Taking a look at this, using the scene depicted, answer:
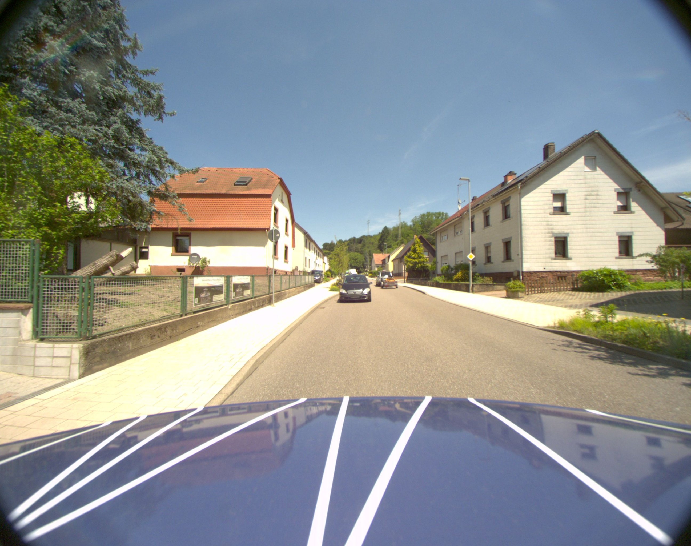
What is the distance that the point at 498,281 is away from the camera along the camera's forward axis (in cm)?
1900

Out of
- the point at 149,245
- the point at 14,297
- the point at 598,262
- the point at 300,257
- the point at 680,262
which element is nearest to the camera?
the point at 14,297

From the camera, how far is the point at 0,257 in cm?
339

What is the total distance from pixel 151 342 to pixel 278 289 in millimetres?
8583

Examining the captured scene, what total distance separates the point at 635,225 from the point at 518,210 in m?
7.59

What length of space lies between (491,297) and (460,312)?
6.31 m

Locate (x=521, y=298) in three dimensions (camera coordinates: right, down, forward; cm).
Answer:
(925, 122, 1285)

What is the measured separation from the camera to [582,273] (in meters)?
13.3

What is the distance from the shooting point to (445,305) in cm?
1215

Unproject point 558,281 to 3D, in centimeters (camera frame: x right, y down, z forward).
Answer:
(1187, 34, 1361)

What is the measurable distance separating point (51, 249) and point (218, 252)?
620 inches

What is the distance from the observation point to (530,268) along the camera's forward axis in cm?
1638

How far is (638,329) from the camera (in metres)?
5.42

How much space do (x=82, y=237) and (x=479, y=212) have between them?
81.1ft

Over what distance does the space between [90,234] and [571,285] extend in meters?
19.6

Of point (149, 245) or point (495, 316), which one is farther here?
point (149, 245)

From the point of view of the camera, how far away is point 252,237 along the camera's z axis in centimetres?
1864

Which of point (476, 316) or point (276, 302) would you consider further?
point (276, 302)

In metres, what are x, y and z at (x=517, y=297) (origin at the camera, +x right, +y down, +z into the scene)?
(9.05, 1.17, 12.90)

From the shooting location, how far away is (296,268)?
31285 millimetres

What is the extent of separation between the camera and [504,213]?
1855 centimetres

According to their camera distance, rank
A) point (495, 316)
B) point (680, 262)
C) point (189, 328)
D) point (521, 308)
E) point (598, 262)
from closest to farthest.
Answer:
point (189, 328), point (495, 316), point (521, 308), point (680, 262), point (598, 262)
